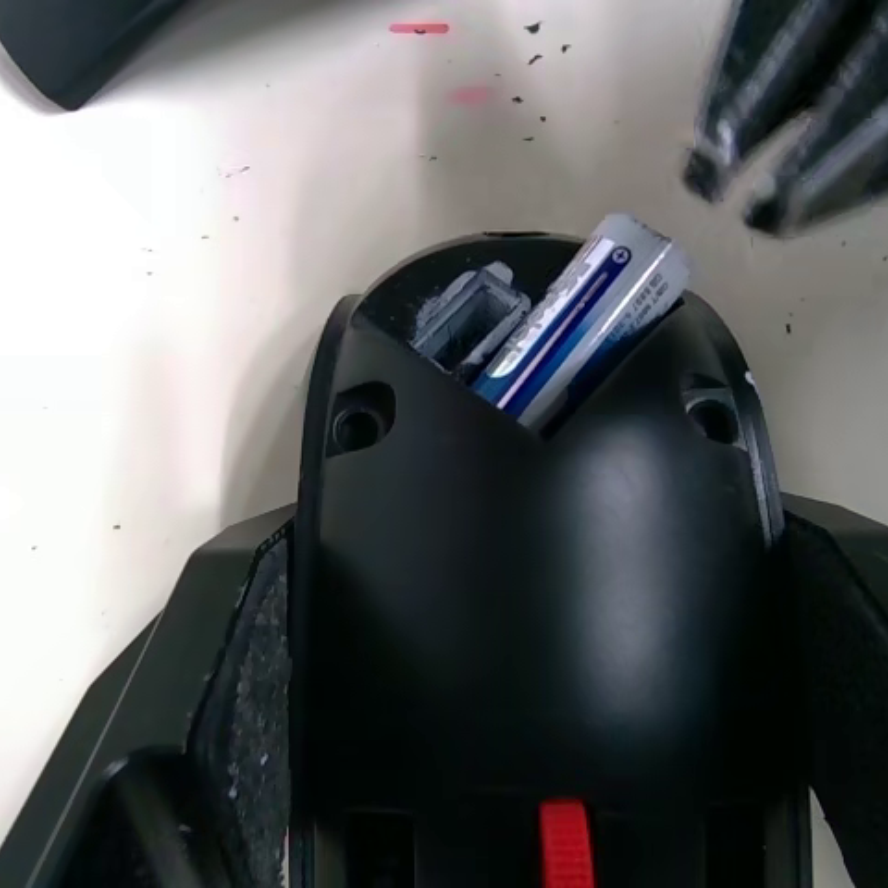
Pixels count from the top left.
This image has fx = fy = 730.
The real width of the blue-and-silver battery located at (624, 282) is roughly 0.5 inches.
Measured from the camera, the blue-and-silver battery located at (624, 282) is 3.5 inches away.
